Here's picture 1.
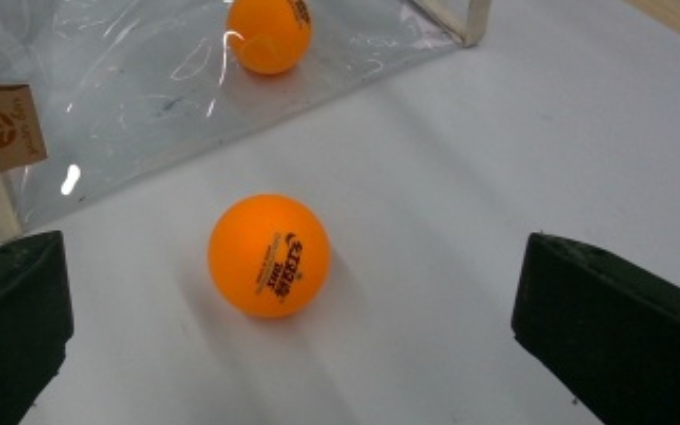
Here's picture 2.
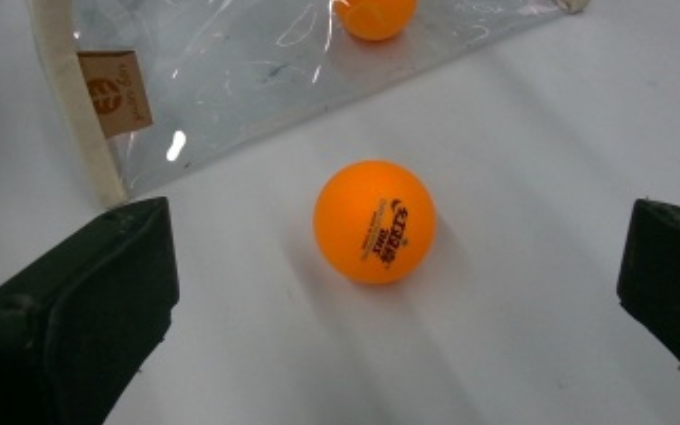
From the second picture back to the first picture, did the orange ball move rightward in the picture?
no
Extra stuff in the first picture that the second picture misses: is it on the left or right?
right
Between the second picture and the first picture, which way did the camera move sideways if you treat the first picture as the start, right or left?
left
